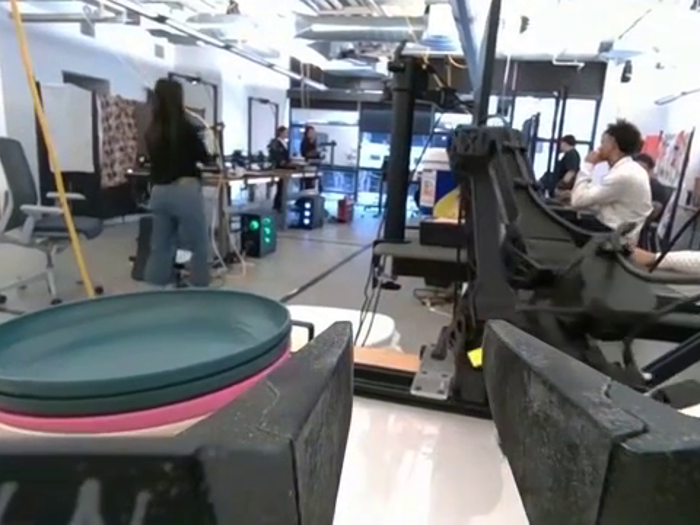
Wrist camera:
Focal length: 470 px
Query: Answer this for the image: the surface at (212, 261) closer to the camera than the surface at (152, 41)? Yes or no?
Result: yes
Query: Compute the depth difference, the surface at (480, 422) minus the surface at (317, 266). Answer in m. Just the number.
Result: -3.70
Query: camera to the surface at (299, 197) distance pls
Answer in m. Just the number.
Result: 5.47
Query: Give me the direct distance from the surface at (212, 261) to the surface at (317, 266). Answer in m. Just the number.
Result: 0.91
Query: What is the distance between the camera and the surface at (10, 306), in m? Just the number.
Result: 3.14
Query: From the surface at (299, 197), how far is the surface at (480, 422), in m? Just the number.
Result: 5.02
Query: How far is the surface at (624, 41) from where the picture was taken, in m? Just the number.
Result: 4.72
